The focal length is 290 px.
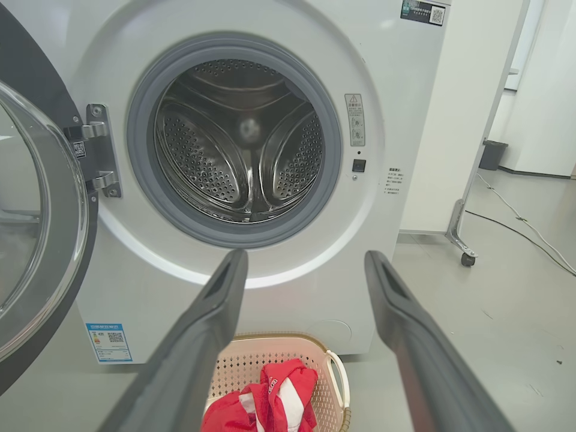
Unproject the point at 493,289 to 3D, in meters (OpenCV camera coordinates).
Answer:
(0.749, 0.268, 0.996)

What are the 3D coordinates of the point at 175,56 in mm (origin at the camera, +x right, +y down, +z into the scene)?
(-156, -223, 429)

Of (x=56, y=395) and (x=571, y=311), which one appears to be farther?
(x=571, y=311)

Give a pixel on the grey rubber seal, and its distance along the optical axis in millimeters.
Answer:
(136, 144), 477 millimeters

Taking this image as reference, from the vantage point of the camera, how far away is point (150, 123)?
470 millimetres

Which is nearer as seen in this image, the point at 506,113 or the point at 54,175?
the point at 54,175

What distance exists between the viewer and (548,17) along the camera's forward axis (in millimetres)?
2460

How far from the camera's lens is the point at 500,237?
4.691 ft

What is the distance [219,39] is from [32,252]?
35.3 centimetres

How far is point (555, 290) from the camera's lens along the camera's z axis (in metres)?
1.009

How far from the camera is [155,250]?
54.3 centimetres

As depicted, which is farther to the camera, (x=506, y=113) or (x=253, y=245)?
(x=506, y=113)

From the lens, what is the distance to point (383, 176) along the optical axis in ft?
1.626

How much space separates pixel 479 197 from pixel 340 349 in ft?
6.415

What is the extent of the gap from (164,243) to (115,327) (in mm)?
208

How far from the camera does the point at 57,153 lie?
318mm

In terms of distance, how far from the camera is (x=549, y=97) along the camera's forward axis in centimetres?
258.3

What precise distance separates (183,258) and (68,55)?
13.41 inches
